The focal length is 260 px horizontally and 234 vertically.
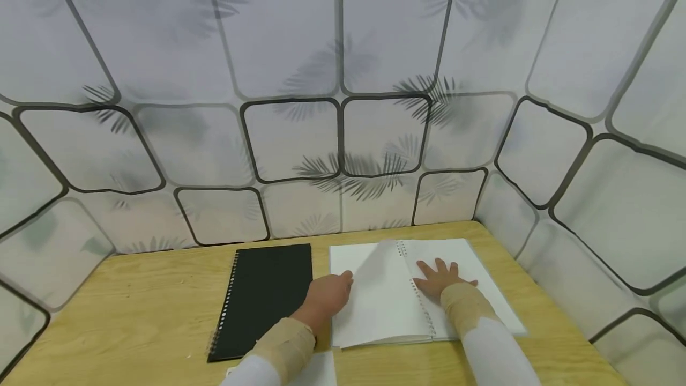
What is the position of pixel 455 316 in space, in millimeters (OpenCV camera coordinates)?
(175, 213, 398)

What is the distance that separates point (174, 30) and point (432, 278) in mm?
685

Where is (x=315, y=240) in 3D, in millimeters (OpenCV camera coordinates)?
(-70, 141, 675)

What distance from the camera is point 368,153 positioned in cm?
58.2

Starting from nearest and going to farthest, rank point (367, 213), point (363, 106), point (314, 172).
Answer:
1. point (363, 106)
2. point (314, 172)
3. point (367, 213)

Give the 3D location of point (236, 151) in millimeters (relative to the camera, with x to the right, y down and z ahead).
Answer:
(-215, -93, 523)

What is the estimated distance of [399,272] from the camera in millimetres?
580

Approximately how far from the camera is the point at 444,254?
0.626 m

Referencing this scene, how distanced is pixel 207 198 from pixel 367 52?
0.482 m

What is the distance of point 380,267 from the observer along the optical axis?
59.5cm

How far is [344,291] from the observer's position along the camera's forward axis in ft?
1.559

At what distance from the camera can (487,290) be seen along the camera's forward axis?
1.786 feet

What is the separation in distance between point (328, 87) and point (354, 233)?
41.1 cm

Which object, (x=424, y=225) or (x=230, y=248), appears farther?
(x=424, y=225)

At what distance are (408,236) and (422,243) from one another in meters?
0.042

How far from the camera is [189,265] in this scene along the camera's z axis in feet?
2.001

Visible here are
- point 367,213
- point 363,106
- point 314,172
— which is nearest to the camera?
point 363,106

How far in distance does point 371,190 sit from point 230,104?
364 mm

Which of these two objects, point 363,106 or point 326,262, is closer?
point 363,106

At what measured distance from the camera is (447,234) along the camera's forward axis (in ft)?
2.281

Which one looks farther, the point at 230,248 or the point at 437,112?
the point at 230,248

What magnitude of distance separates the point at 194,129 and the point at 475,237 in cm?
71.6

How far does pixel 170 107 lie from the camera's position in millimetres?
464
